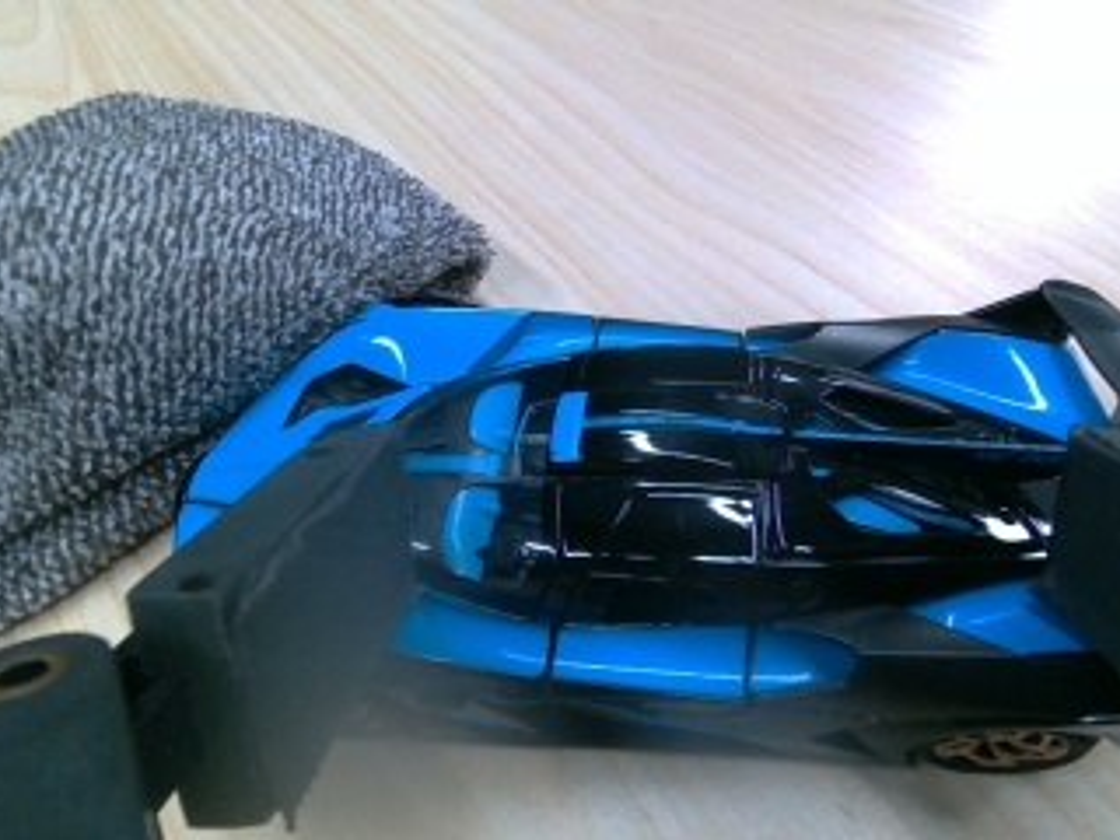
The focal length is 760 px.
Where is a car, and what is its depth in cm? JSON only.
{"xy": [729, 516], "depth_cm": 9.5}
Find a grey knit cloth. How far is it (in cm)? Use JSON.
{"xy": [162, 236], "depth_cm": 12.9}
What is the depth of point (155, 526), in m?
0.13
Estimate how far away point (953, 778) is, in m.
0.11
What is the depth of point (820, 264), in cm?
17.6
